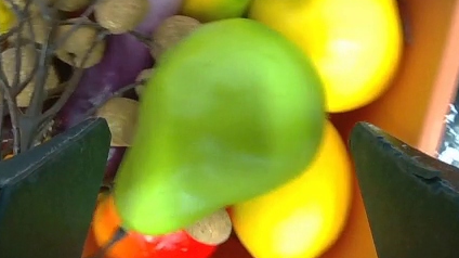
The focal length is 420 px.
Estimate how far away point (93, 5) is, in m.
0.183
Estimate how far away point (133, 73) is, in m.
0.203
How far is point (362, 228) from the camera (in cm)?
12.4
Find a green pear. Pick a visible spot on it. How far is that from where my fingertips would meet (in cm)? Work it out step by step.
Where the fingertips would meet: at (230, 133), depth ≈ 14.9 cm
Green pear: at (232, 117), depth ≈ 14.5 cm
Ahead = object depth - fingertip depth = 14.5 - 14.9 = -0.4 cm
Right of the fingertips ≈ 0.1 cm
Down from the fingertips ≈ -0.6 cm
Straight-line distance = sqrt(ahead^2 + right^2 + down^2) = sqrt((-0.4)^2 + 0.1^2 + (-0.6)^2) = 0.7 cm
